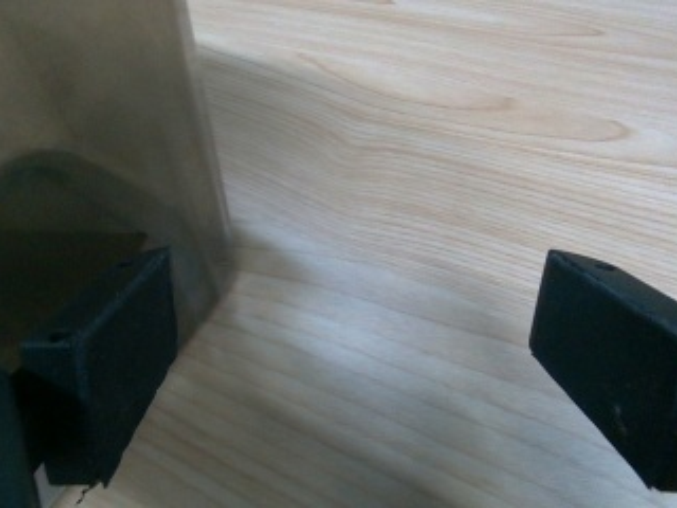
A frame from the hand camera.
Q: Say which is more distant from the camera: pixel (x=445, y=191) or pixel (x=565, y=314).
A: pixel (x=445, y=191)
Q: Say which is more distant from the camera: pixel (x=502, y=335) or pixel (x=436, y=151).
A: pixel (x=436, y=151)
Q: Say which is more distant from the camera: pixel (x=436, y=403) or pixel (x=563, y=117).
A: pixel (x=563, y=117)
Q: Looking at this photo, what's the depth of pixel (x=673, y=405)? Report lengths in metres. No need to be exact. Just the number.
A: 0.07
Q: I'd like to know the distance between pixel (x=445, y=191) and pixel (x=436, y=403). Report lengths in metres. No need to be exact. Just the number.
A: 0.07
